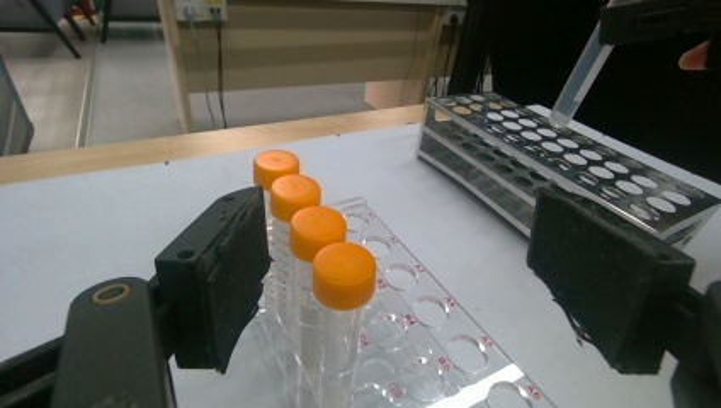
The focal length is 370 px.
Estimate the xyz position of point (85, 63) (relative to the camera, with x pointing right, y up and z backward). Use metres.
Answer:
(-1.958, 1.002, -2.612)

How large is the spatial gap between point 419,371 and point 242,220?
10.4cm

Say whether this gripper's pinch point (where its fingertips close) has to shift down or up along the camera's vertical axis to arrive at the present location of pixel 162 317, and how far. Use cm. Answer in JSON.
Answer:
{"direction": "down", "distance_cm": 1.8}

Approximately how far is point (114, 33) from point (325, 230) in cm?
425.4

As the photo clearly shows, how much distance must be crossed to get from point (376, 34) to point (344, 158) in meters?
1.372

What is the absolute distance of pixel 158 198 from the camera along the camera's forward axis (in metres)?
0.329

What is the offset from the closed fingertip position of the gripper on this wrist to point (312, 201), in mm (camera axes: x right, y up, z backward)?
(-29, 3, -35)

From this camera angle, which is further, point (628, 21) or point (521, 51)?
point (521, 51)

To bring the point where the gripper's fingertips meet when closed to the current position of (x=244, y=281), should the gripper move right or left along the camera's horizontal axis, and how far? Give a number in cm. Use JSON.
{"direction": "left", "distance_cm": 3.6}

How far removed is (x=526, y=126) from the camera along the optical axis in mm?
360

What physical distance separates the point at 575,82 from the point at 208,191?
31.7 cm

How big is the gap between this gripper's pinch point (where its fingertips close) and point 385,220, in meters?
0.227

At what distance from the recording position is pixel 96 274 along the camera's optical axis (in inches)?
9.98

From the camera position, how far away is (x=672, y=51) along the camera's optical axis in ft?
3.016

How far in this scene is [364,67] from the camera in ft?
5.465

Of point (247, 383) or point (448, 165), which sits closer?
point (247, 383)

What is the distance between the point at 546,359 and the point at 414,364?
0.135 m

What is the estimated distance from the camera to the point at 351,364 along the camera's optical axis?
142mm

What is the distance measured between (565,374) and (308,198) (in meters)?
0.201

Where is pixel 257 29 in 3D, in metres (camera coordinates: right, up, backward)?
(-0.393, 0.668, -1.407)

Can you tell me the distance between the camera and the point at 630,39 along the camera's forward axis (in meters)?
0.235

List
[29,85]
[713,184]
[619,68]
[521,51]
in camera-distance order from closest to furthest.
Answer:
[713,184], [619,68], [521,51], [29,85]

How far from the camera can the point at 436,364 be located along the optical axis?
150 millimetres

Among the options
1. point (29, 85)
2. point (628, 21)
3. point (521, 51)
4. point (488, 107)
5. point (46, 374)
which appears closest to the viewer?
point (46, 374)

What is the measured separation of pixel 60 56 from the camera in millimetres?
2669

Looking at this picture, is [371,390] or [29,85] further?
[29,85]

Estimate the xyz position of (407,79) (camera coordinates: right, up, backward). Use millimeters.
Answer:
(228, 606, -1787)
